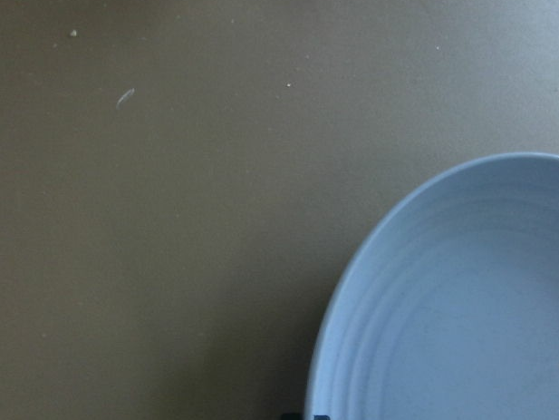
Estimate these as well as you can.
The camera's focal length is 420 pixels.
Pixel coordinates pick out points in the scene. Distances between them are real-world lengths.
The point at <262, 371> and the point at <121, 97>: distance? About 13 centimeters
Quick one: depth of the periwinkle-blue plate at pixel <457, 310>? About 20 centimeters
